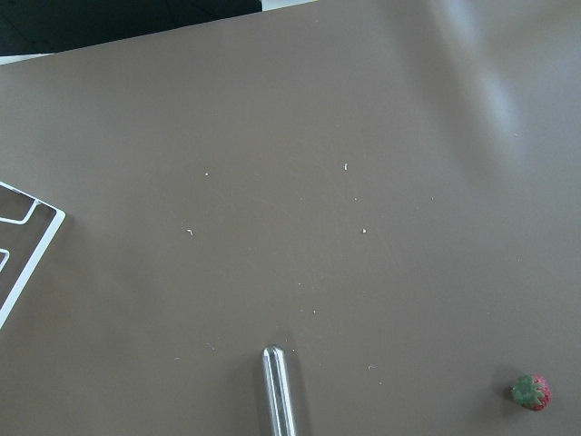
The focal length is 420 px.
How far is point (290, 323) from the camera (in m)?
0.414
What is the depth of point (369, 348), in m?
0.411
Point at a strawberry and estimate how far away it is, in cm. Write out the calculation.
Pixel: (531, 391)
Edges: (523, 406), (541, 376)
Apparent size = √((541 − 523)² + (406 − 376)²) = 35 px
Real size ≈ 3.2 cm
Distance from the camera = focal length × real size ÷ apparent size = 420 × 3.2 ÷ 35 = 38.4 cm
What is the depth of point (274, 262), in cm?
42.6
